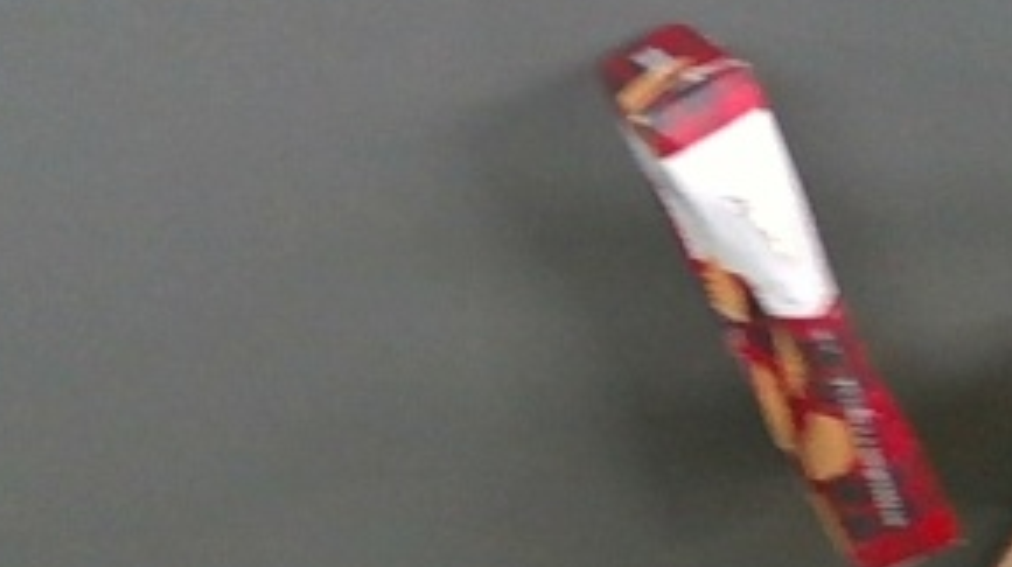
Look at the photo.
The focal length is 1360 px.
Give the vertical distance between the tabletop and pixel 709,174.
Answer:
0.107 m
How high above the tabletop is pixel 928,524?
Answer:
0.099 m
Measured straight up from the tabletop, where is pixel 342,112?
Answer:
0.000 m
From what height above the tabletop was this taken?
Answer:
0.557 m
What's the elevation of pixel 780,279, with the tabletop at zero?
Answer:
0.107 m
